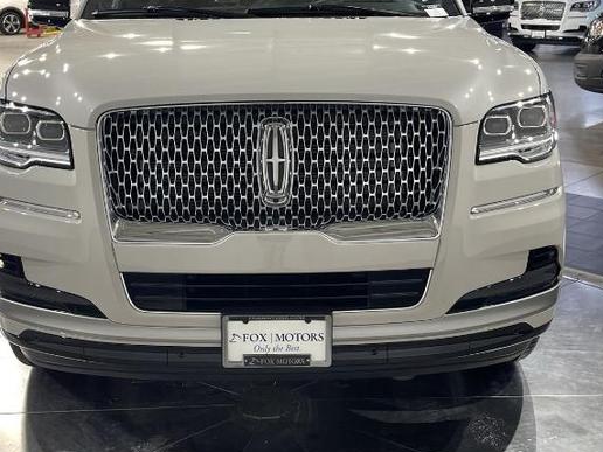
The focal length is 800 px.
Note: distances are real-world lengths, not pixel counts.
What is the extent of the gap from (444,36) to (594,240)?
269 centimetres

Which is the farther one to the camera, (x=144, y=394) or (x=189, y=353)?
(x=144, y=394)

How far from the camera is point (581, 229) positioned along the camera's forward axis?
196 inches

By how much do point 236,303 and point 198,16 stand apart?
1.24 metres

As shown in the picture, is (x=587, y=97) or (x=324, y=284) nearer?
(x=324, y=284)

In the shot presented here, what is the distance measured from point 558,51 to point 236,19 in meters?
15.9

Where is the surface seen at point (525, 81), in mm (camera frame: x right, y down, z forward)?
(629, -408, 2251)

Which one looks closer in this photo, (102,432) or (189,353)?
(189,353)

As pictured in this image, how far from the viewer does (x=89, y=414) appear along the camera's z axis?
272cm

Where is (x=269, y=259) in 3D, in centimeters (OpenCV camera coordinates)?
(-8, 8, 203)

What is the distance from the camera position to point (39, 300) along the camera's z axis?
2159 mm

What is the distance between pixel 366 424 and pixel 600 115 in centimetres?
772

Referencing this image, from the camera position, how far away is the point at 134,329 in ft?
6.90

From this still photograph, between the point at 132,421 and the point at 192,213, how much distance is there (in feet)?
3.02

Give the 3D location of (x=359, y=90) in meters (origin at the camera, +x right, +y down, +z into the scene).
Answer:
(0.15, -0.35, 2.04)

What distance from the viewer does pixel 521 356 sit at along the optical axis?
251cm

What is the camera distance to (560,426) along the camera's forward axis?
2668mm

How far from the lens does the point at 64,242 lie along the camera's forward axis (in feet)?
6.73

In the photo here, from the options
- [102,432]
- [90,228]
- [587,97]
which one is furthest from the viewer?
[587,97]

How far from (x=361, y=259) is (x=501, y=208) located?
41 cm

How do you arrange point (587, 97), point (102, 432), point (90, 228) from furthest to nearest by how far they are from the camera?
1. point (587, 97)
2. point (102, 432)
3. point (90, 228)

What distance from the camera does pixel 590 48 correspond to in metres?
9.05

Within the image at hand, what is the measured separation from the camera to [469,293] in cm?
214
